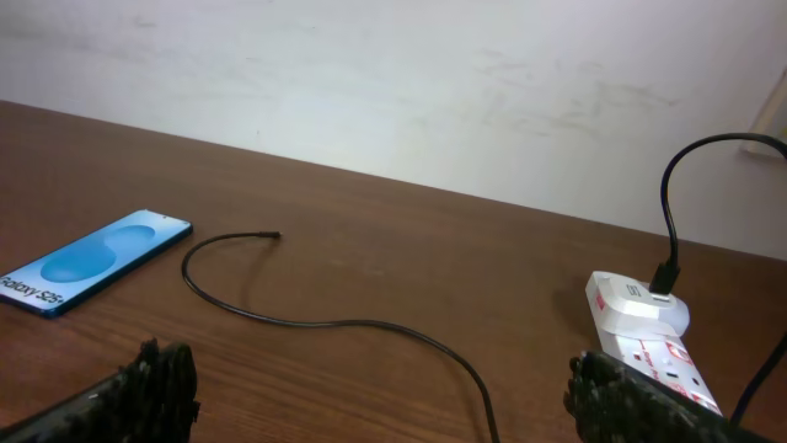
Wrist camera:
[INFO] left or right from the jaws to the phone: left
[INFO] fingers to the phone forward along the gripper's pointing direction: 207 mm
